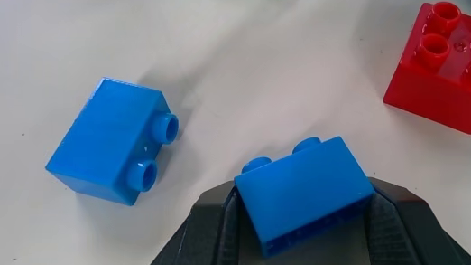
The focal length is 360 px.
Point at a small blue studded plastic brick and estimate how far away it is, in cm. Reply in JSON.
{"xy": [105, 156], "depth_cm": 9.1}
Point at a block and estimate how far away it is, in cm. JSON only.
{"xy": [452, 73], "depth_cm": 10.4}
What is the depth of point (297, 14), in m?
0.14
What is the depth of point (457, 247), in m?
0.07
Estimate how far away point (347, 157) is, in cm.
9.2
